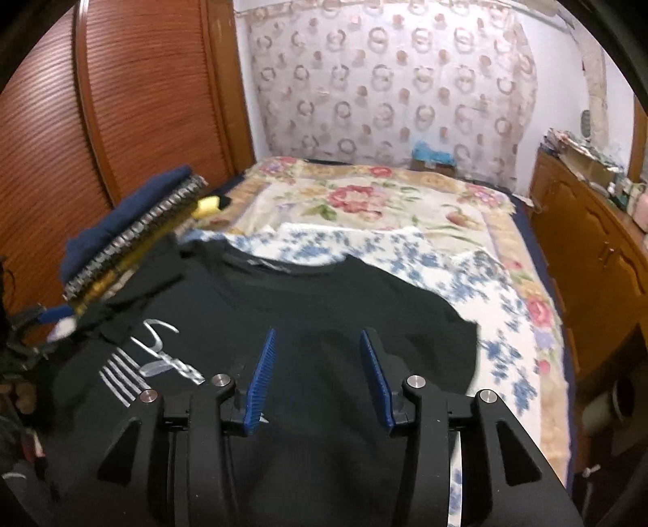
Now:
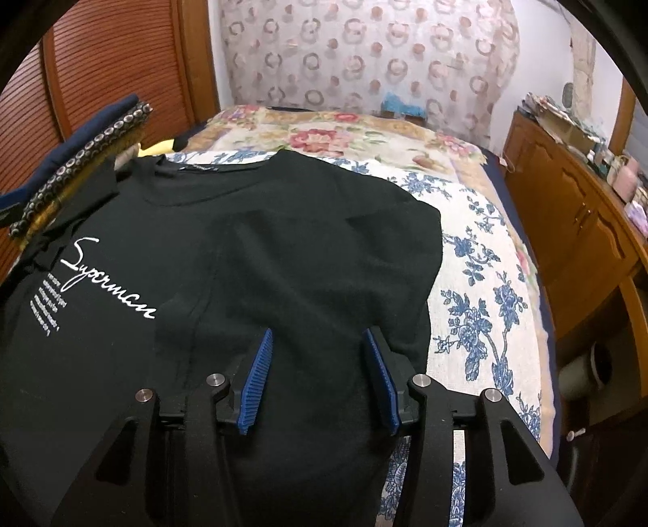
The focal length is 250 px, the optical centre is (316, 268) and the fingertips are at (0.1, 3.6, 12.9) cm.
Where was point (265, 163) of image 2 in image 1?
[333, 268]
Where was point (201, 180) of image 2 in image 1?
[275, 282]
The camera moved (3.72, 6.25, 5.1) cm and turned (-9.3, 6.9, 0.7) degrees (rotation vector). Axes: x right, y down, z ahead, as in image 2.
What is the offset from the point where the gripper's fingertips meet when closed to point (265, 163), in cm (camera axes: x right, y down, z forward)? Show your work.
Match in image 1: (333, 268)
Lens distortion: too large to triangulate
Depth by eye ≈ 23.7 cm
Right of the camera ≈ -5.3 cm
Down from the camera ≈ -10.8 cm
From the fingertips = (right, down, depth) - fingertips = (-5.3, -10.8, 23.7) - (0.1, 3.6, 12.9) = (-5.4, -14.4, 10.8) cm
If I closed now, would that point be between the fingertips? no
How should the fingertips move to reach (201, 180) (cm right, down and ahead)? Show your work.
Match in image 1: (275, 282)
Lens distortion: too large to triangulate
Depth by eye ≈ 22.9 cm
Right of the camera ≈ -12.0 cm
Down from the camera ≈ -9.2 cm
From the fingertips = (right, down, depth) - fingertips = (-12.0, -9.2, 22.9) - (0.1, 3.6, 12.9) = (-12.1, -12.8, 10.0) cm
If I closed now, would that point be between the fingertips? no
